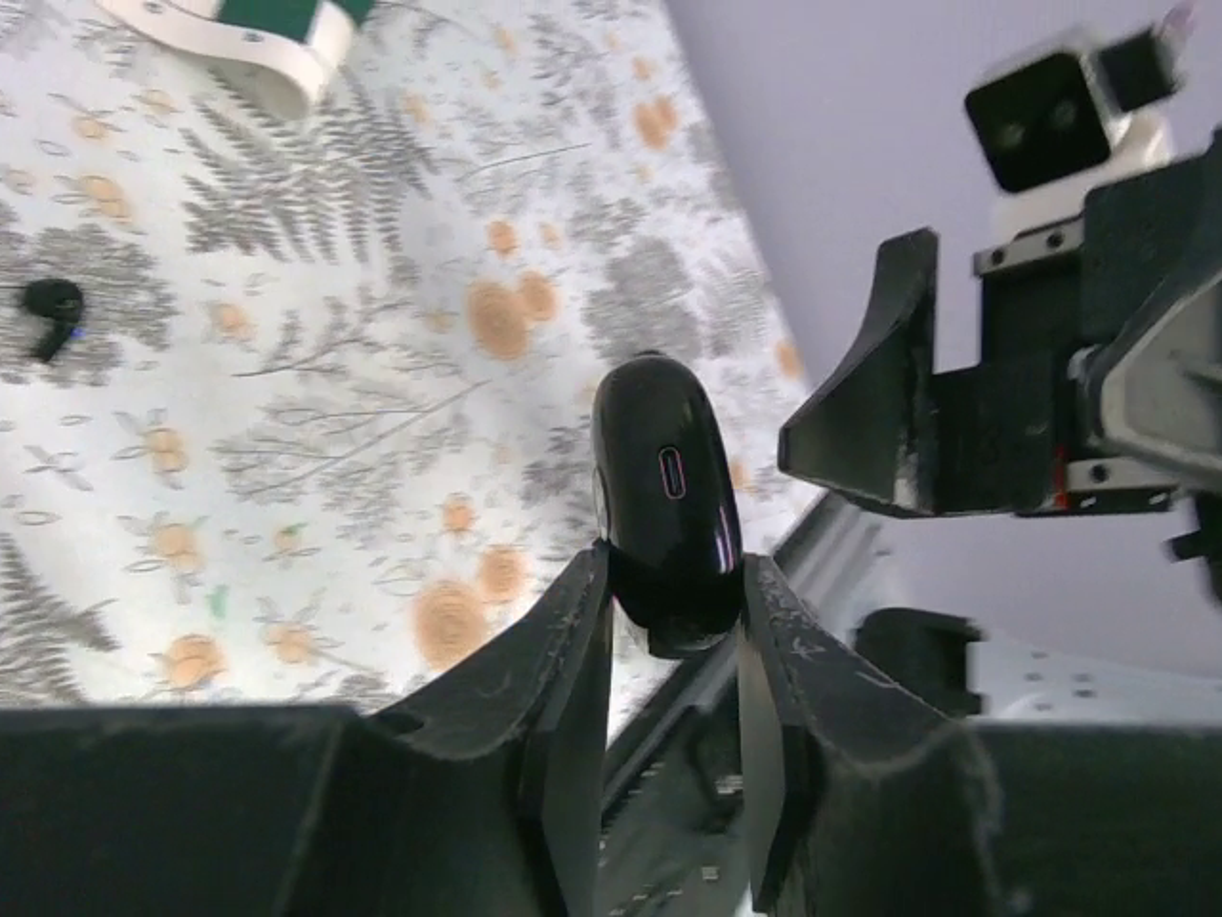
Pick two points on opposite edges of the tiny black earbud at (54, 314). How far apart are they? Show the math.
Real span ≈ 2.3 cm
Edge pixels: (48, 280), (61, 347)
Span in pixels = √((61 − 48)² + (347 − 280)²) = 68 px
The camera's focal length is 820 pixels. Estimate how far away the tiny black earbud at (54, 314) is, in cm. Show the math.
Distance from the camera = focal length × real span ÷ span in pixels = 820 × 2.3 ÷ 68 = 27.7 cm
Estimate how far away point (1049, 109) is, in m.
0.269
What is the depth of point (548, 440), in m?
0.471
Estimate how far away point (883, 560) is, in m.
0.844
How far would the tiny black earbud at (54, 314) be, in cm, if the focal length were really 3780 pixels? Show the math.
Distance from the camera = focal length × real span ÷ span in pixels = 3780 × 2.3 ÷ 68 = 127.9 cm
